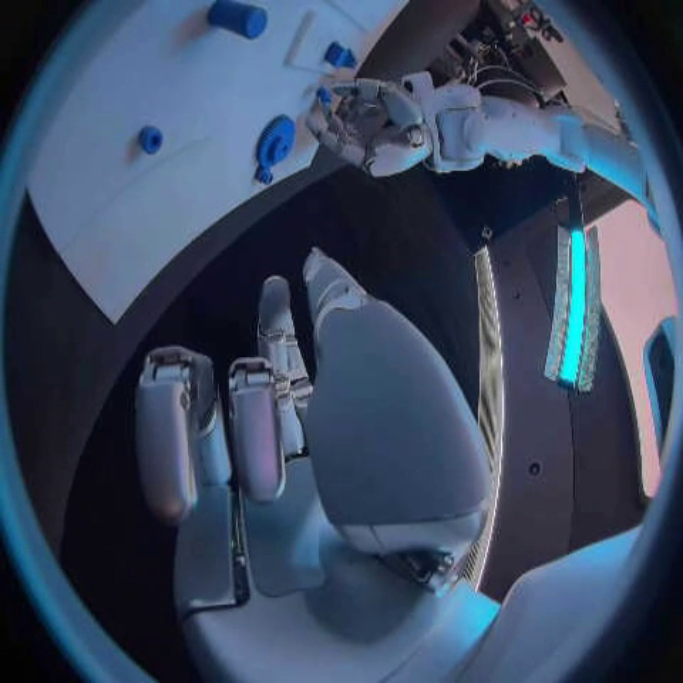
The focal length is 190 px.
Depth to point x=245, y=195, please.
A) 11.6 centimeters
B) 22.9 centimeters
B

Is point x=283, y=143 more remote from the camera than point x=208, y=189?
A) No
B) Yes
B

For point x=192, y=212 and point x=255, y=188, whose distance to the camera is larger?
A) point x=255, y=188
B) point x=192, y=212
A

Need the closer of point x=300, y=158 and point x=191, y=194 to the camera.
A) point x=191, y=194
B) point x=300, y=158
A

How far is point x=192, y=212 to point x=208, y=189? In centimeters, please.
2.7 centimeters.

